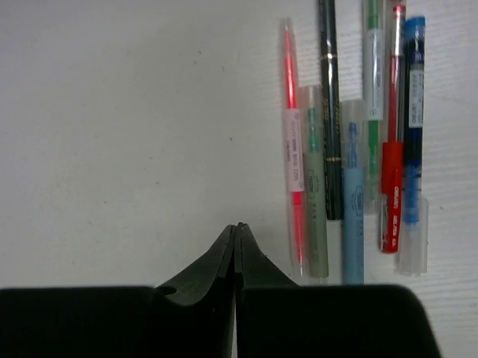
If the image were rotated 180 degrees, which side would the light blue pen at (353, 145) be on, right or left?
Left.
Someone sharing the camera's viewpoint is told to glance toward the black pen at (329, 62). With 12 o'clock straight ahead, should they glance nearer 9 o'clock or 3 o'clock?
3 o'clock.
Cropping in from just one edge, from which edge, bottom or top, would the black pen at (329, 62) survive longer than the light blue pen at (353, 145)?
Bottom.
